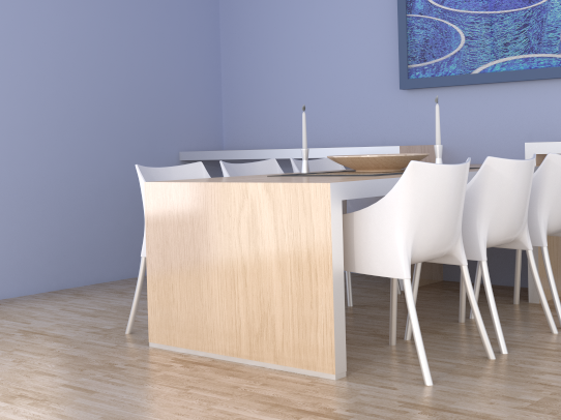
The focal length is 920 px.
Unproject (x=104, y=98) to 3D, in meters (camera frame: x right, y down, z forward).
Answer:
(-1.16, -0.73, 5.95)

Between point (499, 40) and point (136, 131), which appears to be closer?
point (499, 40)

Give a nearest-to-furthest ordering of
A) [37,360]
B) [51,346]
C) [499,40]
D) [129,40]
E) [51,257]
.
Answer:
[37,360], [51,346], [499,40], [51,257], [129,40]

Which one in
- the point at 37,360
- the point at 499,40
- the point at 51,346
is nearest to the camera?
the point at 37,360

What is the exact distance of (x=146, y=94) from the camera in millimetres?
6235

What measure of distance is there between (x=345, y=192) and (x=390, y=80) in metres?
2.63

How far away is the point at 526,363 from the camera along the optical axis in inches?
141

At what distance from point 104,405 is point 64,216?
9.17ft

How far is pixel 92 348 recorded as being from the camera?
401cm

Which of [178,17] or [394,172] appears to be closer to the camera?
[394,172]

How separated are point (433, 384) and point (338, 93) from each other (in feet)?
10.4

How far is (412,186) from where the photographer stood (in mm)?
3328

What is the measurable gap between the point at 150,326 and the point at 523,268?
2422 millimetres

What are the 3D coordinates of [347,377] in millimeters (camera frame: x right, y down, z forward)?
(244, 613, 3427)

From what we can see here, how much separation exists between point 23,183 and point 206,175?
1.51 metres

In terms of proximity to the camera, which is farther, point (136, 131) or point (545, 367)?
point (136, 131)

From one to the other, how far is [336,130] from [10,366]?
3.10 metres

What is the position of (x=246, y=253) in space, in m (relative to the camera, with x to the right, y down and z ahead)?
(-0.13, 0.17, 3.62)

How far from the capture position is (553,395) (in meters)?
3.13

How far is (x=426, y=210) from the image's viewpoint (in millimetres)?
3374

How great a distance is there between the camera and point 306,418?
2.92m

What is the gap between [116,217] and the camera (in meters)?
6.06

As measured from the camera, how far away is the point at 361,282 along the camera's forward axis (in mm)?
5727
